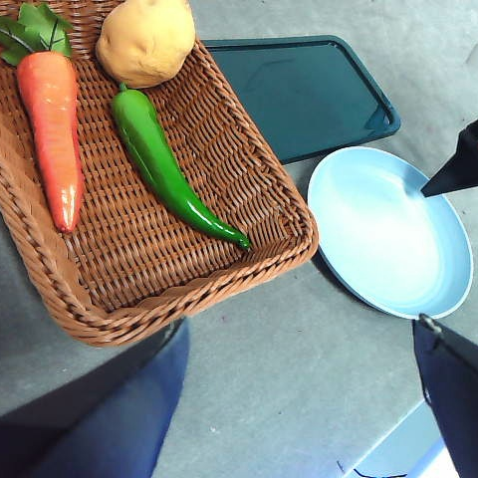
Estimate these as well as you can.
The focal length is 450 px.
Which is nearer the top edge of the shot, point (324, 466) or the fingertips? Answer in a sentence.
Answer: The fingertips are nearer the top of the shot than point (324, 466).
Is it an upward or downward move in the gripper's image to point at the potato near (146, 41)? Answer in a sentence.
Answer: To face the potato near (146, 41) head-on, the arm should shift in its camera frame up.
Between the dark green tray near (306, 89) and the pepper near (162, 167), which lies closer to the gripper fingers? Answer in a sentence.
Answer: For the dark green tray near (306, 89) versus the pepper near (162, 167), the item nearer the tool tip is the pepper.
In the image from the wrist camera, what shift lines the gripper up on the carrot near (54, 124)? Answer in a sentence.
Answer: Depth aside, aligning with the carrot near (54, 124) needs a move of 174mm left and 36mm up.
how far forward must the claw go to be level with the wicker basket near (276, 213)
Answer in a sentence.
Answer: In the gripper's forward direction, the gap from the tips to the wicker basket near (276, 213) measures 235mm.
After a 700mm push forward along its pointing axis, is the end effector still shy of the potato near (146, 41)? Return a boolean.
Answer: false
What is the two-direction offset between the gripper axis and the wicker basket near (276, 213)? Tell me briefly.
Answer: It's 22mm left and 37mm down.
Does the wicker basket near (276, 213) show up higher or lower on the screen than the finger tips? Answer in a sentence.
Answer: The wicker basket near (276, 213) is higher in the picture.
